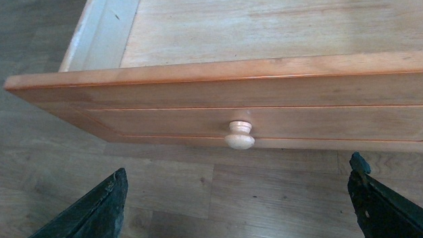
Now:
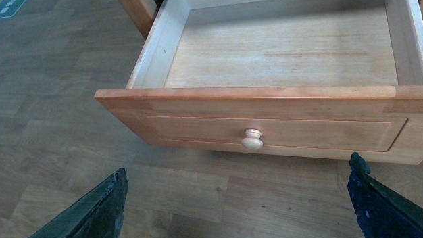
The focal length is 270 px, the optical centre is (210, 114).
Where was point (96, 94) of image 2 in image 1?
[6, 84]
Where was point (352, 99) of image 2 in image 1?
[403, 73]
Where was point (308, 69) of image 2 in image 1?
[309, 32]
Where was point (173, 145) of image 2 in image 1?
[137, 142]
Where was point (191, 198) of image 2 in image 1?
[172, 191]
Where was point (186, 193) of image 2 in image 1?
[167, 186]
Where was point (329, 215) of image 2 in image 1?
[330, 202]
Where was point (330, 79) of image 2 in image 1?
[339, 43]
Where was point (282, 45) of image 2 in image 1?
[273, 1]
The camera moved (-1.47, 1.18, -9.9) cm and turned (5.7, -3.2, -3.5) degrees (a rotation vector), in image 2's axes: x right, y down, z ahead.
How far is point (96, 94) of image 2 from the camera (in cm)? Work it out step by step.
Match in image 1: (6, 84)
Lens distortion: small
With the camera's turn undone = (6, 84) rotated by (-5.7, 3.2, 3.5) degrees = (32, 100)
Disparity in x = 32 - 96 = -64 px
Pixels from centre = 32 - 210 = -178 px
Depth = (focal length * move right - pixels from centre * move ahead) / disparity = (270 * (-1.47) - (-178) * (-9.9)) / (-64) = (-396.9 - 1762.2) / (-64) = -2159.1 / (-64) = 33.7 cm
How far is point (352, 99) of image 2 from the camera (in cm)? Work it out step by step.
Match in image 1: (403, 73)
Lens distortion: small
With the camera's turn undone = (403, 73) rotated by (-5.7, 3.2, 3.5) degrees = (426, 112)
Disparity in x = 426 - 352 = 74 px
Pixels from centre = 426 - 210 = 216 px
Depth = (focal length * move right - pixels from centre * move ahead) / disparity = (270 * (-1.47) - 216 * (-9.9)) / 74 = (-396.9 - (-2138.4)) / 74 = 1741.5 / 74 = 23.5 cm
